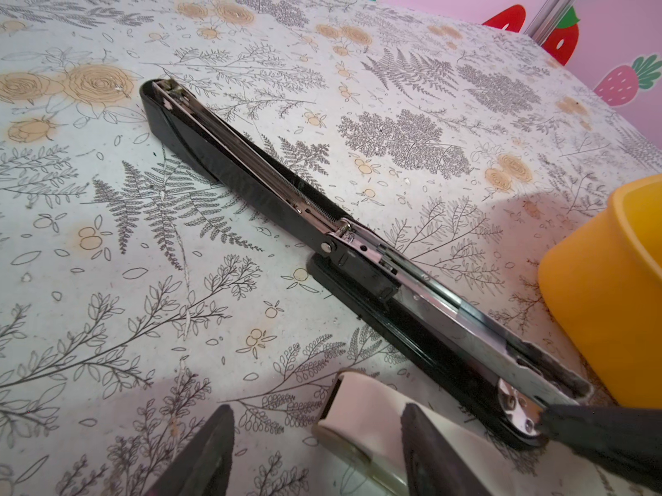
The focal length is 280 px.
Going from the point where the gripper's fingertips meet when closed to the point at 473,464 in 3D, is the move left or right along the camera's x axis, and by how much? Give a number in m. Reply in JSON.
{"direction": "right", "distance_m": 0.053}

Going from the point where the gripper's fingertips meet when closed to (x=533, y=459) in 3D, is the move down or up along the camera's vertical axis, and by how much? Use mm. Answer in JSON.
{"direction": "down", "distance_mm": 48}

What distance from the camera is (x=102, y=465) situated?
95mm

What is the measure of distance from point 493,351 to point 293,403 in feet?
0.314

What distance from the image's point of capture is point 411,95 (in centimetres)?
31.6

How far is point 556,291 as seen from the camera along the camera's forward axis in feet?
0.640

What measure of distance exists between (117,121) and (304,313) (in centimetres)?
17.0

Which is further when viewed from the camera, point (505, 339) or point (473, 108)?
point (473, 108)

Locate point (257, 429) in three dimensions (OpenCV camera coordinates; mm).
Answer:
(-32, 73, 115)

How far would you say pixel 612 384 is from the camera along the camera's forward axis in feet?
0.569

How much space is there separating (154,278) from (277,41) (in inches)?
10.51

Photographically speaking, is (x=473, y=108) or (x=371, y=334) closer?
(x=371, y=334)

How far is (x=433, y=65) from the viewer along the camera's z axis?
0.379 m

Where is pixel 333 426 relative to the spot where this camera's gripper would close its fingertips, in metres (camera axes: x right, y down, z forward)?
(0.005, 0.008, 0.009)

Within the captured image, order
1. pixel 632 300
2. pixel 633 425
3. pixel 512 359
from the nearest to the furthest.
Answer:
pixel 633 425 < pixel 512 359 < pixel 632 300

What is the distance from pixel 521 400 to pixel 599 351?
7.2 centimetres

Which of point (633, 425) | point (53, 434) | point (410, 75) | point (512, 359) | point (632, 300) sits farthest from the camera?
point (410, 75)

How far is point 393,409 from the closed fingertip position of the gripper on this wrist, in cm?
3.0

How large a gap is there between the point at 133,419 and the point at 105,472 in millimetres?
17

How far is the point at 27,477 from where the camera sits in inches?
3.44

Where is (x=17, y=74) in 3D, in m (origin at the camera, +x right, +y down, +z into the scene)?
(-0.202, -0.105, 0.174)

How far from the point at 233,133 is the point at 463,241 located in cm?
17.7

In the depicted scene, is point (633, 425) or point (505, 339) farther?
point (505, 339)

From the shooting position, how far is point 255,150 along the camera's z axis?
16.3 centimetres

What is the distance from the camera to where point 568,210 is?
0.286 m

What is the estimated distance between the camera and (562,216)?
276 millimetres

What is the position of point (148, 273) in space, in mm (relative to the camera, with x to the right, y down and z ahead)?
(-92, 12, 135)
